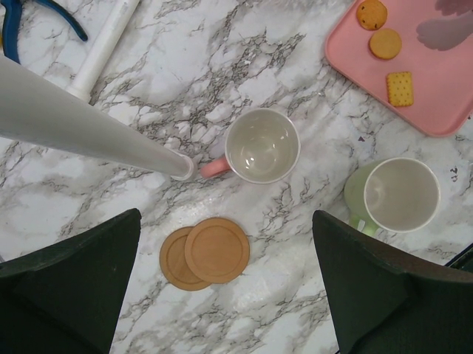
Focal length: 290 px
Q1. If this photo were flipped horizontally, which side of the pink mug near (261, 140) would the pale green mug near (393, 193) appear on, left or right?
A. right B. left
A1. B.

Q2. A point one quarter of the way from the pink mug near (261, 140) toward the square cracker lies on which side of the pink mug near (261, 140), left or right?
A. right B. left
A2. A.

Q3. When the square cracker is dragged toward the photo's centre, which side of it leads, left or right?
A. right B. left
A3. B.

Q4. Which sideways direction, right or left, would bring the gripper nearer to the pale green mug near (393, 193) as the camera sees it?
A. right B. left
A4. A.

